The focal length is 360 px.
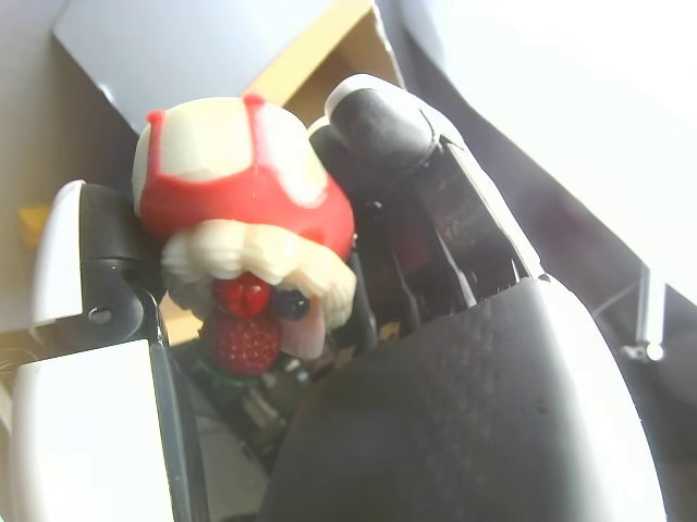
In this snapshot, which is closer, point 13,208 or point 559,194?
point 13,208

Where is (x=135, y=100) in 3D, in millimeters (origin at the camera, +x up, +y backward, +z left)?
(105, -209, 140)

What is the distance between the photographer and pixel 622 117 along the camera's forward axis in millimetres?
379

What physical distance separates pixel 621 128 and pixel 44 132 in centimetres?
54.4

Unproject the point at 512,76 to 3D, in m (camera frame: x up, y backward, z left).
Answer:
(0.243, -0.428, -0.168)

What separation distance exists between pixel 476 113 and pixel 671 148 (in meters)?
0.23

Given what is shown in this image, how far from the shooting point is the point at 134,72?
0.21 metres

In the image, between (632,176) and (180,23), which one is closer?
(180,23)

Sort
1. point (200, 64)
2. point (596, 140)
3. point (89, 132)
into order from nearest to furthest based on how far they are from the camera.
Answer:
point (200, 64) → point (89, 132) → point (596, 140)

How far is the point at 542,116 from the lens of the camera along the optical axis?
0.44 meters

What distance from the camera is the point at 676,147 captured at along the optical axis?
0.36m

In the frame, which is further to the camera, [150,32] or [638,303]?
[638,303]

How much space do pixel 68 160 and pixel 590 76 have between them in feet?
1.68

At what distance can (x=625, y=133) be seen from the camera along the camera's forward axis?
38.7cm

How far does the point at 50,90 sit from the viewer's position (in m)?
0.26

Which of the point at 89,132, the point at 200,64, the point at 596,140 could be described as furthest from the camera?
the point at 596,140

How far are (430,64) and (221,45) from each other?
382mm

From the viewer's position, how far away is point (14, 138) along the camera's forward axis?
0.858 feet

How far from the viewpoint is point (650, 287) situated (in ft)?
1.50

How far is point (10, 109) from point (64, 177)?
81 mm

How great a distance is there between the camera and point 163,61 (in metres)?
0.20

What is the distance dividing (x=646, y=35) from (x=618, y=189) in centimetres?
17.0

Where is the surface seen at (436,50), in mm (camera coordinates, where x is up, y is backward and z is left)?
(300, -470, -84)
